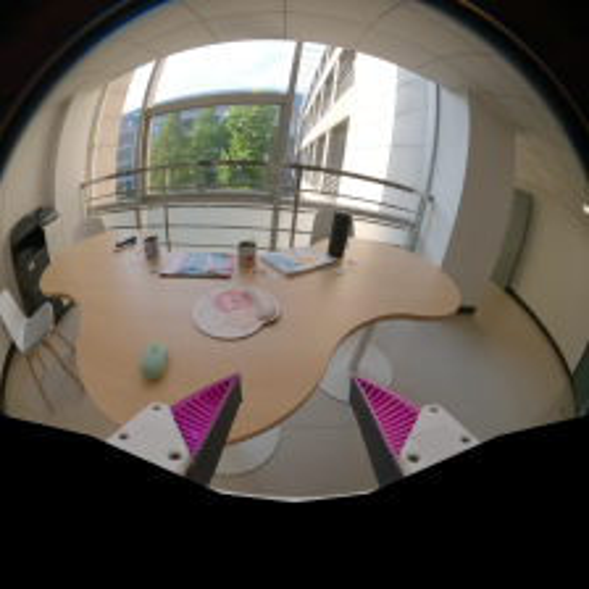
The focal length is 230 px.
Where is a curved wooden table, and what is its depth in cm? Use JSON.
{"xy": [316, 316], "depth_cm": 66.0}
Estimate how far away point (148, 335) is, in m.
0.499
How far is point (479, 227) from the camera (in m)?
1.658
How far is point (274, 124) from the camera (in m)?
1.702
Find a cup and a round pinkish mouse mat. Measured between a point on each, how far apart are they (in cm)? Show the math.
Cup: at (248, 256), depth ≈ 84.8 cm
Round pinkish mouse mat: at (227, 316), depth ≈ 60.3 cm
Gap in the image plane ≈ 20.3 cm
Depth gap = 84.8 - 60.3 = 24.5 cm
Straight-line distance = √(gap in the image plane² + depth gap²) = √(20.3² + 24.5²) = 31.8 cm
